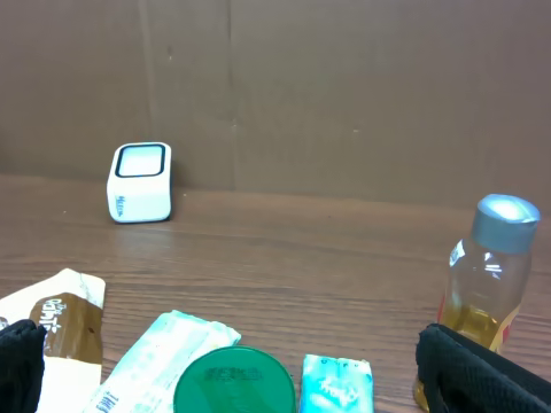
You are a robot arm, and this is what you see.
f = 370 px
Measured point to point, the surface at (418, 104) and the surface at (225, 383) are 18.9 inches apart.
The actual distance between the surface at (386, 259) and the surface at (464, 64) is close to 11.2 inches.
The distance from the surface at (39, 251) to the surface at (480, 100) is 24.5 inches.
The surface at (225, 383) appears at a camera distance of 7.9 inches.
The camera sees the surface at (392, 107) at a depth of 21.8 inches.
